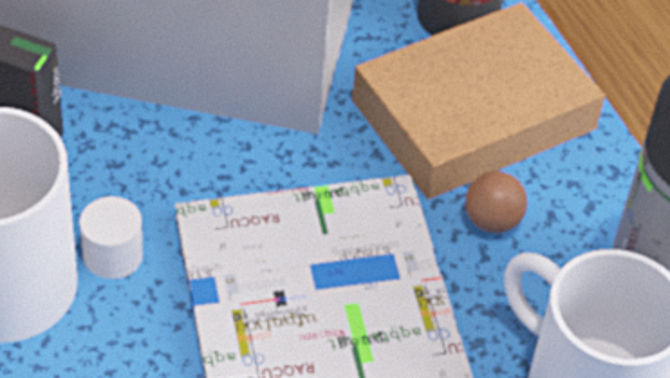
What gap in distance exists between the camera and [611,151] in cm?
114.9

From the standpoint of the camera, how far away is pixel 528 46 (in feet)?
3.79

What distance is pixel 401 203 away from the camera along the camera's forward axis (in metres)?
1.09

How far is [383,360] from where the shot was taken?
1.02 metres

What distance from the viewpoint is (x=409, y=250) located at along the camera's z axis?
1070 millimetres

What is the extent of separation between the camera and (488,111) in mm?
1116

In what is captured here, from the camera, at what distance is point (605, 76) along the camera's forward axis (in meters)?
2.12

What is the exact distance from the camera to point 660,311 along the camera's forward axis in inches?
39.14

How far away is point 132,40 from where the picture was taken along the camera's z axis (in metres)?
1.11
